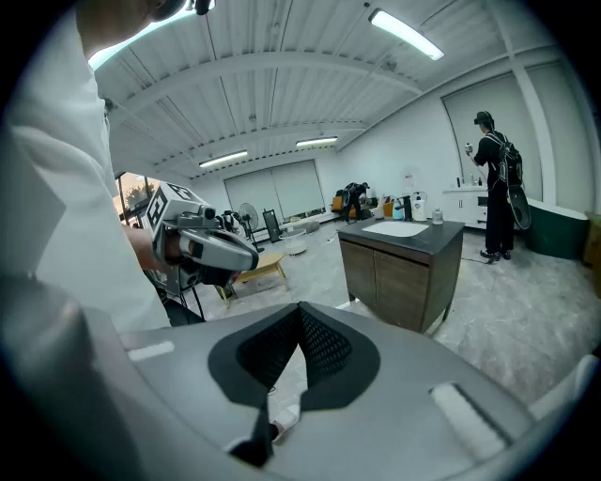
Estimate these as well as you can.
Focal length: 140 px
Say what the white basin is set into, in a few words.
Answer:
The dark top of a wooden cabinet
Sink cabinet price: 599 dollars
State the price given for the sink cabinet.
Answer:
The sink cabinet is priced at 599 dollars.
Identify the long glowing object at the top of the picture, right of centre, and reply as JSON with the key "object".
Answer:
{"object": "ceiling light"}
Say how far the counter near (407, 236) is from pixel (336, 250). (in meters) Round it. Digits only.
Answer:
2.0
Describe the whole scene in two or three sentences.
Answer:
A fisheye view shows a bright room with white walls, a ribbed white ceiling and a grey marbled floor. A gripper fills the bottom of the view, and a person in white holds a similar device at the left. Farther back are a wooden sink cabinet, a low yellowish table, a fan and other people in dark clothes, one wearing a backpack.
